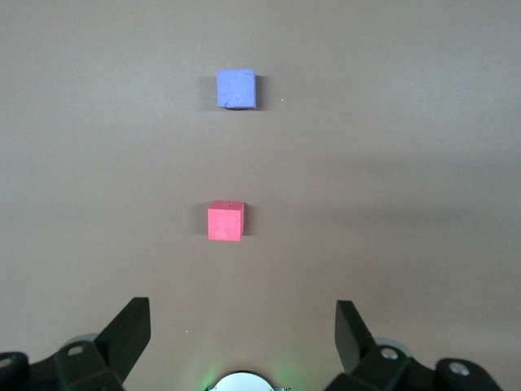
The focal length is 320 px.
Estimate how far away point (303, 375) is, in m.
0.715
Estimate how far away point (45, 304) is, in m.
0.694
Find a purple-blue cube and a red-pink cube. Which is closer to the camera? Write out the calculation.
Purple-blue cube: pixel (237, 89), depth ≈ 52.1 cm
Red-pink cube: pixel (225, 221), depth ≈ 57.4 cm
Compare the depths: 52.1 < 57.4
Answer: purple-blue cube
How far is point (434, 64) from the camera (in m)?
0.554
